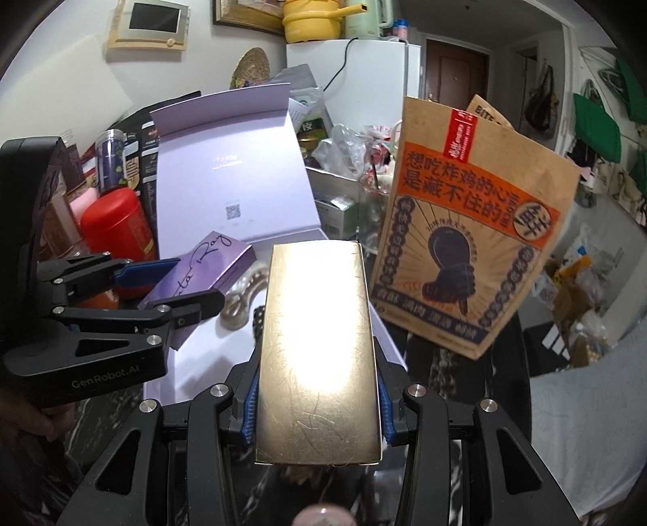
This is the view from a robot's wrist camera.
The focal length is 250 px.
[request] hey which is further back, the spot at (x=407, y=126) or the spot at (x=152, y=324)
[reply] the spot at (x=407, y=126)
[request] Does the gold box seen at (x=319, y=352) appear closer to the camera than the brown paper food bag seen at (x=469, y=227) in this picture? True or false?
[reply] true
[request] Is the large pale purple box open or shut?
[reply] Open, with its lid up
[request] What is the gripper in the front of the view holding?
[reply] A shiny gold box
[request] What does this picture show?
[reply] A gripper holds a shiny gold box over a cluttered dark table, with an open pale purple box, a brown paper bag with an orange label and various household items behind it.
